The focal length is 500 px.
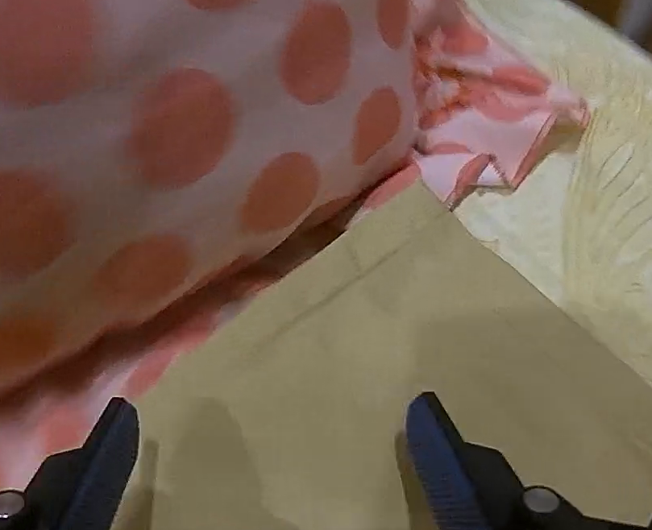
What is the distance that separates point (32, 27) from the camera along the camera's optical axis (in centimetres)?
8.5

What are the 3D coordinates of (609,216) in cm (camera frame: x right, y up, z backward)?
(11.7, 2.0, -17.9)

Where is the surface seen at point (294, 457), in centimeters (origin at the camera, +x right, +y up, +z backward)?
(-0.8, -5.6, -13.8)

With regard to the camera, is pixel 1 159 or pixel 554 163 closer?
pixel 1 159

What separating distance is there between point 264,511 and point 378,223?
0.103 meters

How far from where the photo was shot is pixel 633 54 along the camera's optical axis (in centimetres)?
24.4

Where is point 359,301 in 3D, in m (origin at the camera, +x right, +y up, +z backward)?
(0.011, -0.012, -0.166)

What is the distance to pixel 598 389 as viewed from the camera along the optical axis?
141 millimetres

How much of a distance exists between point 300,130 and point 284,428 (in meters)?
0.089

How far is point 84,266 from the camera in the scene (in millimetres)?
125

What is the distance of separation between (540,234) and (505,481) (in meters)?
0.116

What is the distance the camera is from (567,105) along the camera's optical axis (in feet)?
0.685

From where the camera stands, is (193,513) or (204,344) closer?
(193,513)

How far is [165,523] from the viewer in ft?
0.415

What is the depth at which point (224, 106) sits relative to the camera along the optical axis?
126 mm

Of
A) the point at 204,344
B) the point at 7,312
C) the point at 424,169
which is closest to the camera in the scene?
the point at 7,312

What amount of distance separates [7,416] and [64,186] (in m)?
0.092

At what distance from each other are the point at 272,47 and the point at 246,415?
0.108 m

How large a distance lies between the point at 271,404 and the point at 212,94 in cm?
9.2

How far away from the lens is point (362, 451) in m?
0.138

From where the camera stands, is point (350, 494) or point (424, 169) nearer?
point (350, 494)

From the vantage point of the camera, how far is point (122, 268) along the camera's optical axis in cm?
13.3

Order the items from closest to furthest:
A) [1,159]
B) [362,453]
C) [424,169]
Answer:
[1,159] < [362,453] < [424,169]
